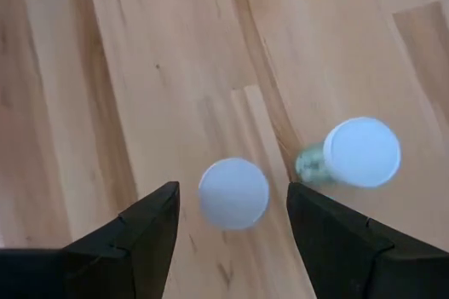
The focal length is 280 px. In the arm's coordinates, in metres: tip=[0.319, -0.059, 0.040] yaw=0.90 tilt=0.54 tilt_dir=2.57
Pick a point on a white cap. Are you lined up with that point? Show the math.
White cap: pixel (233, 185)
Going straight down, the gripper lands at: (239, 195)
Gap right in the image ≈ -0.002 m
Gap up in the image ≈ 0.005 m
Image right, in the arm's axes = (cos(yaw), sin(yaw)) = (cos(0.90), sin(0.90)) = (0.622, 0.783)
Image up, in the arm's axes = (-sin(yaw), cos(yaw)) = (-0.783, 0.622)
Move = gap right × image right + gap up × image up = -0.002 × (0.622, 0.783) + 0.005 × (-0.783, 0.622) = (-0.005, 0.002) m
Target = tip + move = (0.319, -0.059) + (-0.005, 0.002) = (0.314, -0.057) m
Length of the move = √((-0.005)² + 0.002²) = 0.005 m
Lined up (within 0.02 m)? 0.005 < 0.02, so yes
